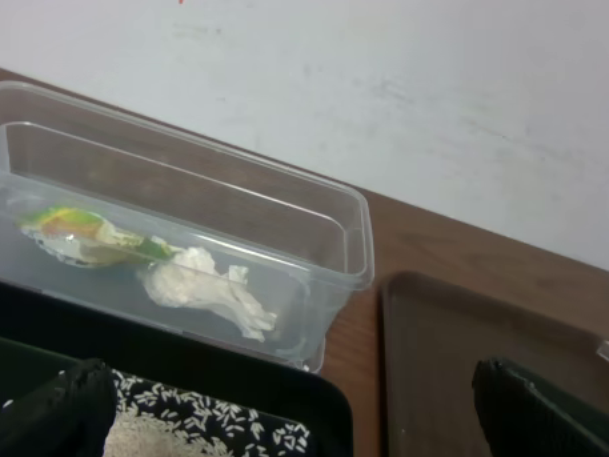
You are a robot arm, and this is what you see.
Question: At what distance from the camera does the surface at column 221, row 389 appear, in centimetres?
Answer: Around 28.6 cm

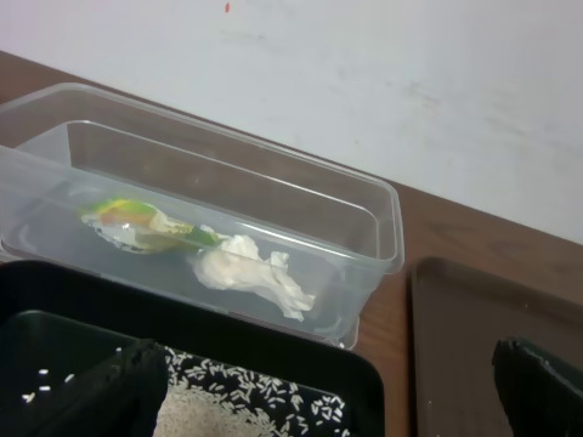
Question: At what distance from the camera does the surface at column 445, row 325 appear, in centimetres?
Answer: Around 37.6 cm

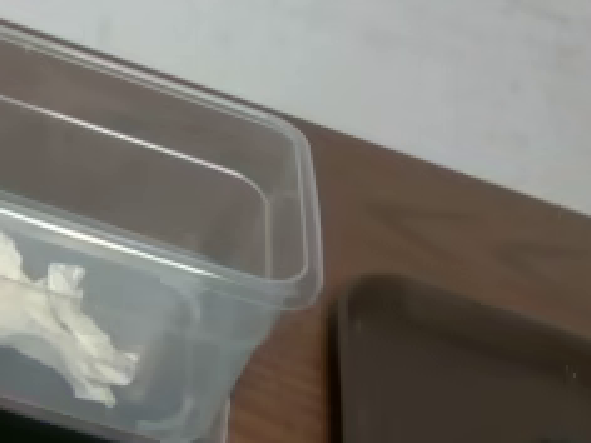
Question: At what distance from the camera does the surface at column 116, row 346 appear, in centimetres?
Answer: Around 30.2 cm

